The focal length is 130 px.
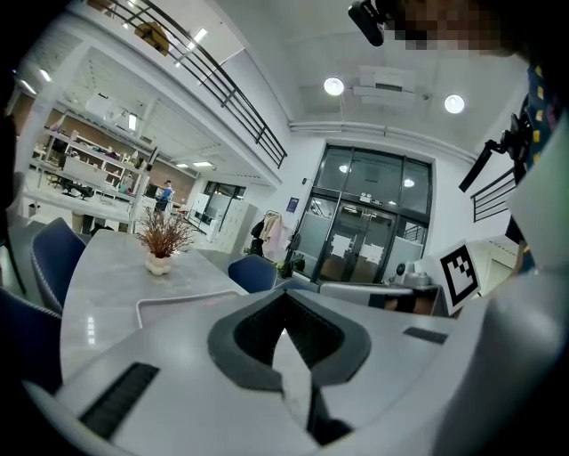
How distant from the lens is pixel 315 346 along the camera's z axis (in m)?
0.068

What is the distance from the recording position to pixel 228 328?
2.17 inches

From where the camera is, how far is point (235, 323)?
0.194ft

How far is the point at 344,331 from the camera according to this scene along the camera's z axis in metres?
0.052

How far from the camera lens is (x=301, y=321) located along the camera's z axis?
0.082 meters
